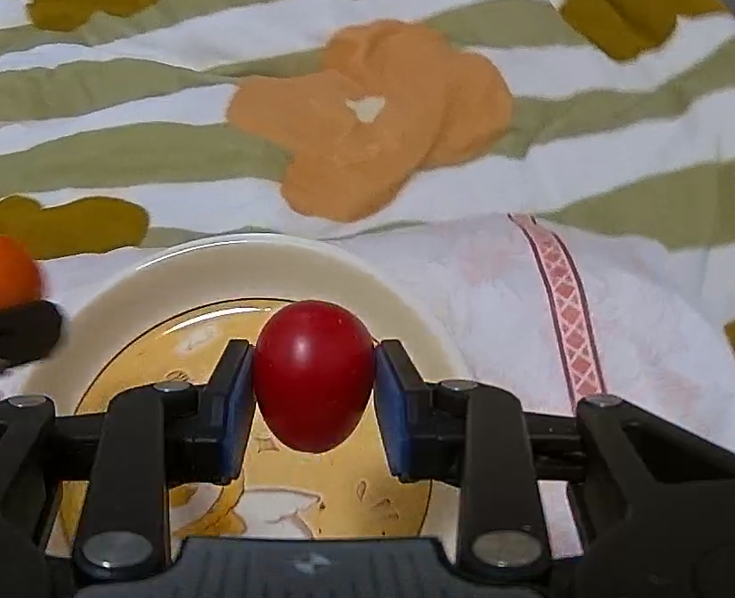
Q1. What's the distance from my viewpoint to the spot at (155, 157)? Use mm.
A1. 628 millimeters.

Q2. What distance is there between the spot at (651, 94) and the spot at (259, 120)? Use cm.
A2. 40 centimeters.

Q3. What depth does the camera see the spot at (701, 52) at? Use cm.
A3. 58 centimeters.

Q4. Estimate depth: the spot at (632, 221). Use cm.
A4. 53 centimeters.

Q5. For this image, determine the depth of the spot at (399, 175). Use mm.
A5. 604 millimeters.

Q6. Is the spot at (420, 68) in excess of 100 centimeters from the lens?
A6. Nope.

